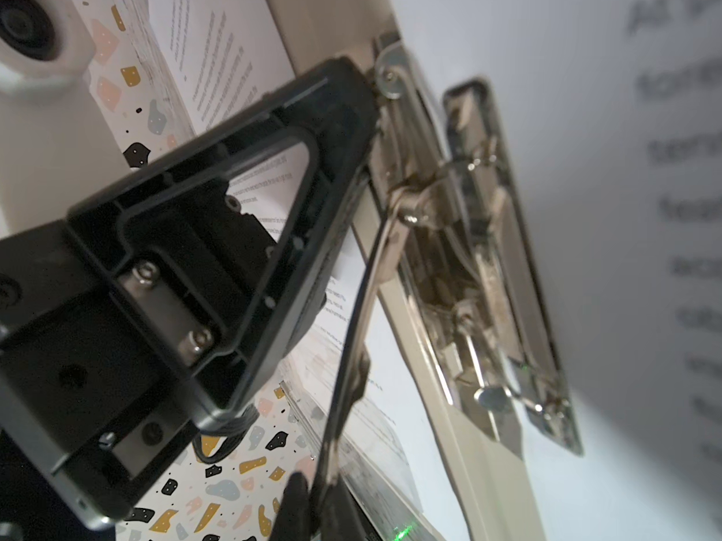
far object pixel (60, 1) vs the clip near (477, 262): pixel (60, 1)
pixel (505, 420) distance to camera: 10.0 cm
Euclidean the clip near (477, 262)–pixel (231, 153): 5.8 cm
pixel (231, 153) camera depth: 8.5 cm
